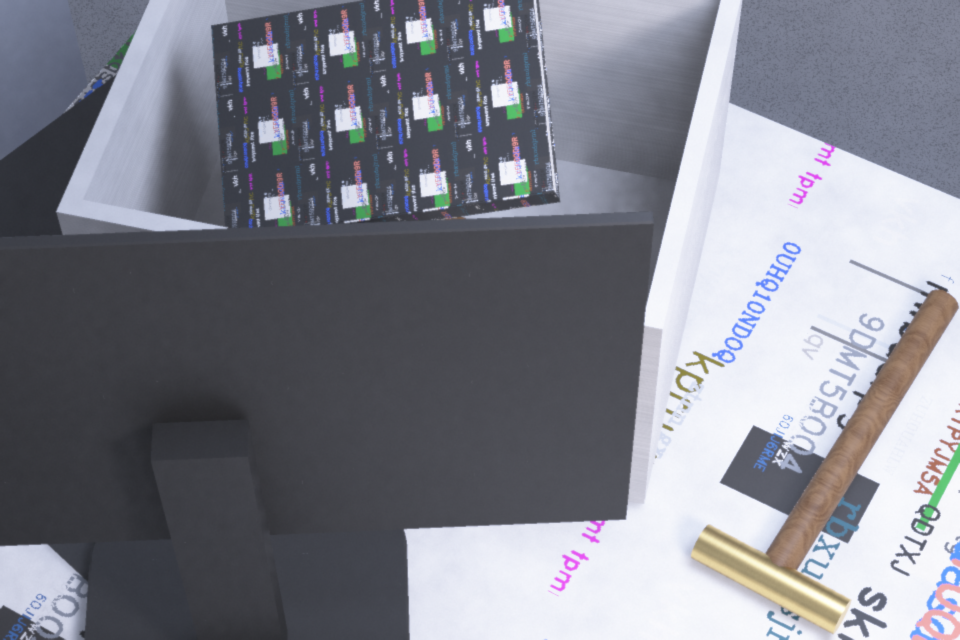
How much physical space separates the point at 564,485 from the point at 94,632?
0.361 metres

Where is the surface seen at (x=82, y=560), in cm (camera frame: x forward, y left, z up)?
(151.6, 27.7, -16.7)

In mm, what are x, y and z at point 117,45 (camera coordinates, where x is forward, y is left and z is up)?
(2624, 437, 331)

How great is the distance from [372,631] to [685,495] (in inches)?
9.67

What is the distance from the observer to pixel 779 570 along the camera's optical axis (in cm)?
148.0

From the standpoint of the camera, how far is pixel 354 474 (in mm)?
1310

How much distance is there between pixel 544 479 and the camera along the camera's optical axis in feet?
4.346

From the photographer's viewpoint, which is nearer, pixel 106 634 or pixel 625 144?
pixel 106 634

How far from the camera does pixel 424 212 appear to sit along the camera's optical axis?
4.753 feet

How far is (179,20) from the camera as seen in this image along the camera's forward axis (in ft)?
5.080

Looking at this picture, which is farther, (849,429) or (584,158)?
(584,158)

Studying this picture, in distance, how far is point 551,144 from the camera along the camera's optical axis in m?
1.464

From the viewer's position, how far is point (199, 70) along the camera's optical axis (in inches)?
63.76

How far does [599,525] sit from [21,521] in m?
0.414

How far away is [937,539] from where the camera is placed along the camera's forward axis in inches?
59.93

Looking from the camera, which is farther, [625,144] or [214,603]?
[625,144]

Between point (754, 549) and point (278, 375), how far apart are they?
427 mm
